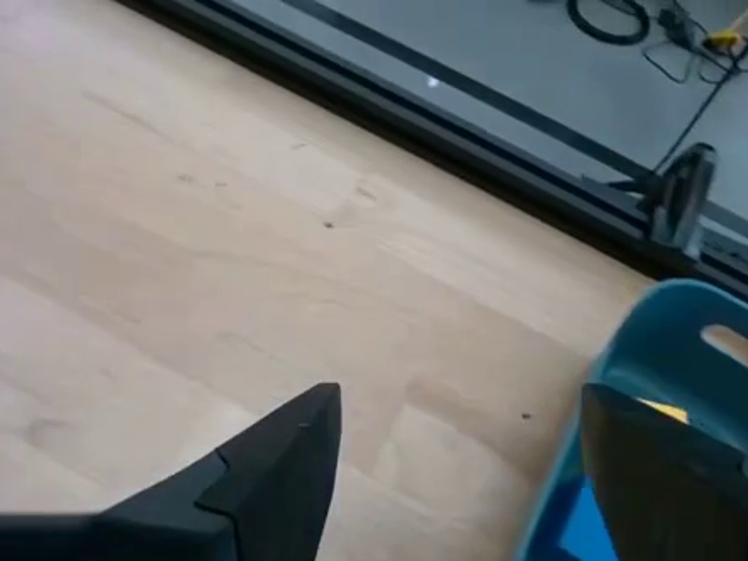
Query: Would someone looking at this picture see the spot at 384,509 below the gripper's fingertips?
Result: Yes.
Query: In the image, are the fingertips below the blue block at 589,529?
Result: No.
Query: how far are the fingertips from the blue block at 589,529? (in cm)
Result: The straight-line distance between the gripper tips and the blue block at 589,529 is 10.6 centimetres.
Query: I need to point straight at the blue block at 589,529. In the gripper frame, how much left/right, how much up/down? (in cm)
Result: The in-plane displacement from the gripper axis to the blue block at 589,529 amounts to 5.0 centimetres right and 7.9 centimetres down.
